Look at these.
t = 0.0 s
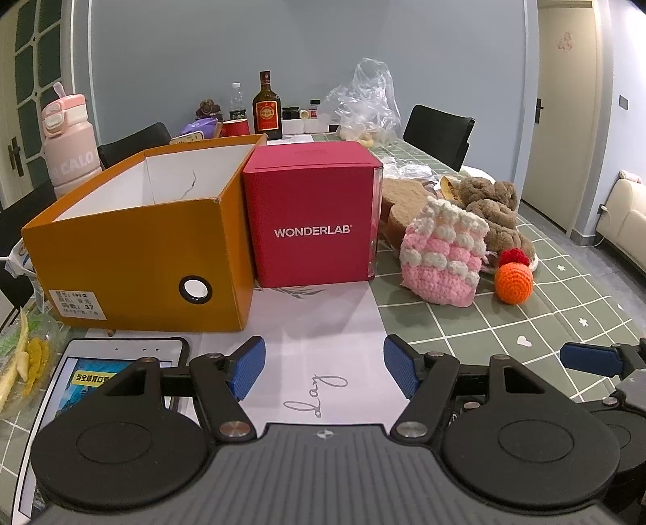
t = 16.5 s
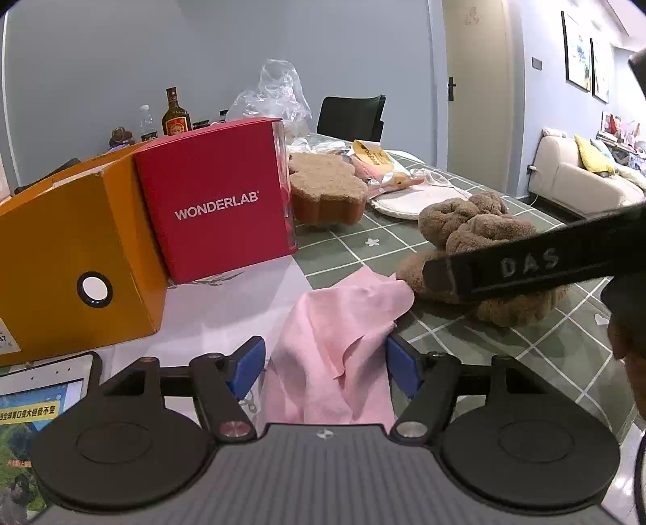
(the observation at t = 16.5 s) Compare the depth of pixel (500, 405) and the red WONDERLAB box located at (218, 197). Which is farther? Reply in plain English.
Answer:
When pixel (500, 405) and the red WONDERLAB box located at (218, 197) are compared by camera distance, the farther is the red WONDERLAB box located at (218, 197).
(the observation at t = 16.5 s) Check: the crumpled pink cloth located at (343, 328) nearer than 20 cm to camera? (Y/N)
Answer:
Y
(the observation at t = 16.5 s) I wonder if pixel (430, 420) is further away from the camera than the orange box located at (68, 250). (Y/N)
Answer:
N
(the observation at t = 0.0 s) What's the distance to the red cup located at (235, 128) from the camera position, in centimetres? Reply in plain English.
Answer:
The red cup located at (235, 128) has a depth from the camera of 82.6 cm.
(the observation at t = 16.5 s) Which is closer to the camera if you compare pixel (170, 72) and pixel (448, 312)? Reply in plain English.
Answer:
Depth-wise, of pixel (170, 72) and pixel (448, 312), the nearer is pixel (448, 312).
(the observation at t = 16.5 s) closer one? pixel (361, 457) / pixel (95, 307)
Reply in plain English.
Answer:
Looking at pixel (361, 457) and pixel (95, 307), the camera sits closer to pixel (361, 457).
